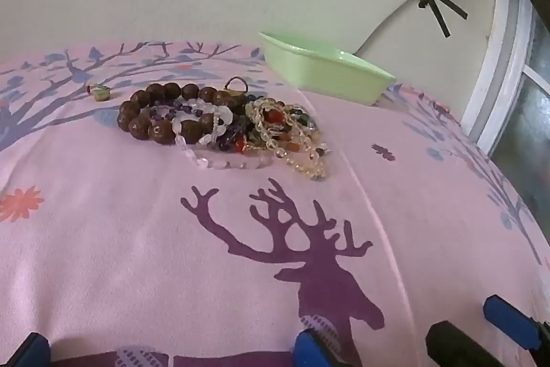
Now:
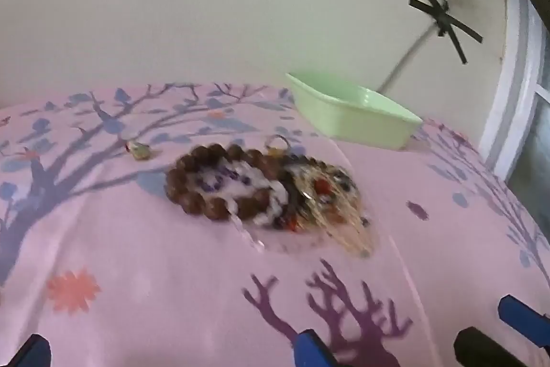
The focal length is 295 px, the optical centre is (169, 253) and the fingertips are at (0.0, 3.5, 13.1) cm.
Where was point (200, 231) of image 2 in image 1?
[145, 152]
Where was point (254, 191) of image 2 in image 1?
[202, 116]
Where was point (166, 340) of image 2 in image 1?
[98, 240]
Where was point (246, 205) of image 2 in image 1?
[192, 127]
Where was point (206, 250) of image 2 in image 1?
[149, 166]
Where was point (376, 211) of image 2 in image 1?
[337, 147]
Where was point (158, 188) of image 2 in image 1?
[112, 120]
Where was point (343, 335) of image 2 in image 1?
[288, 244]
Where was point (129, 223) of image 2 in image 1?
[80, 147]
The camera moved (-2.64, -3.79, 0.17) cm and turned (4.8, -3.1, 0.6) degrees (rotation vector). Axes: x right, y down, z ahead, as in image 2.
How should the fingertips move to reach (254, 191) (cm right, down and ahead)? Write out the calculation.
Same point in image 1: (202, 116)
Lens distortion: too large to triangulate
Estimated depth ≈ 21.6 cm
Right of the camera ≈ 6.5 cm
Down from the camera ≈ -4.8 cm
Offset = (right, down, depth) - fingertips = (6.5, -4.8, 21.6) - (0.0, 3.5, 13.1) = (6.5, -8.3, 8.5) cm
Would closing now pinch that exact spot? no
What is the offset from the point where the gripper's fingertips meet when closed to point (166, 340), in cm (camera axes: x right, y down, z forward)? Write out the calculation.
Same point in image 1: (98, 240)
Lens distortion: small
With the camera's turn undone = (98, 240) rotated by (-4.8, 3.1, -0.6) degrees = (115, 265)
Parallax in y = 265 - 340 = -75 px
Pixels from centre = 265 - 253 = 12 px
Depth = (focal length × move down - pixels from centre × move ahead) / parallax = (295 × (-3.79) - 12 × 0.17) / (-75) = (-1118.05 - 2.04) / (-75) = -1120.09 / (-75) = 14.9 cm
Right of the camera = (x - centre x) × depth / focal length = (166 - 169) × 14.9 / 295 = -0.2 cm
Down from the camera = (y - centre y) × depth / focal length = (340 - 253) × 14.9 / 295 = 4.4 cm
Offset = (right, down, depth) - fingertips = (-0.2, 4.4, 14.9) - (0.0, 3.5, 13.1) = (-0.2, 0.9, 1.8) cm
Would closing now pinch that exact spot? no
